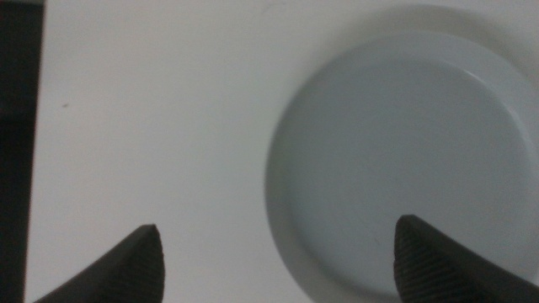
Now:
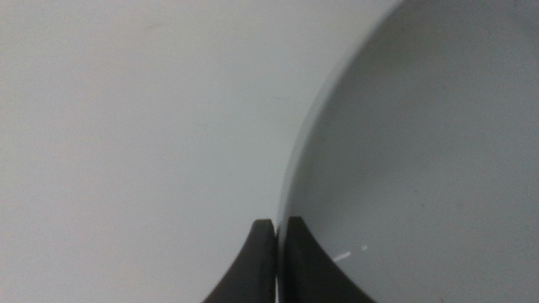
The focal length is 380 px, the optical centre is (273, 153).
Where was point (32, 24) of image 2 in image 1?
out of view
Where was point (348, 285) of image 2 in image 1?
on the gripper
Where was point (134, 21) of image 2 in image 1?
out of view
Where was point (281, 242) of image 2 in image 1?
on the gripper
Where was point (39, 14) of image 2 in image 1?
out of view
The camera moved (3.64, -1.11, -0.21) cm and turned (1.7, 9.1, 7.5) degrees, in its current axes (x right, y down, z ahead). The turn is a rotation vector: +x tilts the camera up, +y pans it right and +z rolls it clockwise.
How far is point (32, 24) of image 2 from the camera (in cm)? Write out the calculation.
In image 1: out of view, so can't triangulate
Depth by eye ≈ 22.5 cm
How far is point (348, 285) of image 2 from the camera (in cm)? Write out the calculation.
In image 1: it moves with the camera, so can't triangulate
Depth by eye ≈ 7.9 cm
